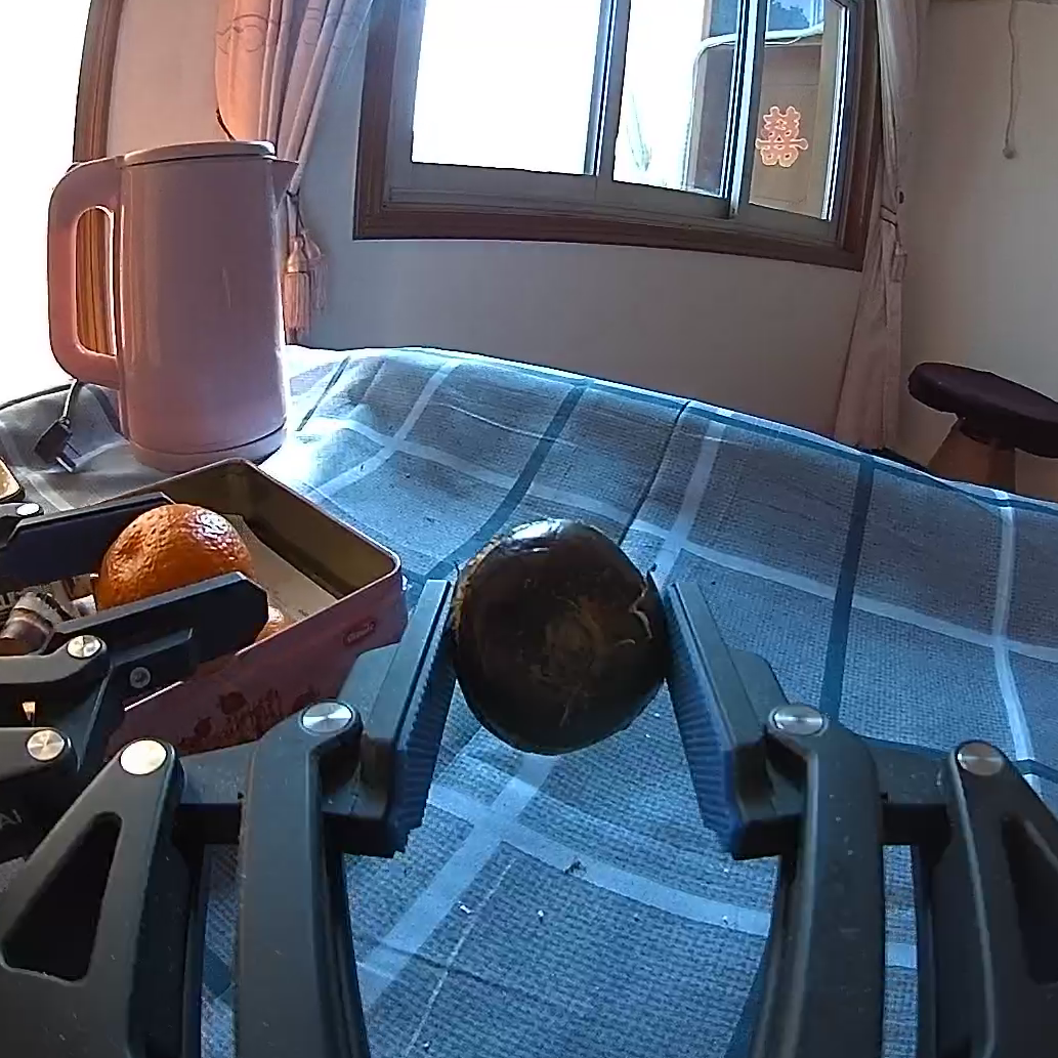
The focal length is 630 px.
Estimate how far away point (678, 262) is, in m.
1.622
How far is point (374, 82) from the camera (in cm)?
102.5
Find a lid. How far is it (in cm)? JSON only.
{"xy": [187, 147], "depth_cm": 32.7}
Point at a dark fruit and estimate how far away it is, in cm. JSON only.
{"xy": [557, 624], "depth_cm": 10.2}
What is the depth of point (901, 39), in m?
1.655
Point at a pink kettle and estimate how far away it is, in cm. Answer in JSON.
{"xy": [199, 383], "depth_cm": 38.8}
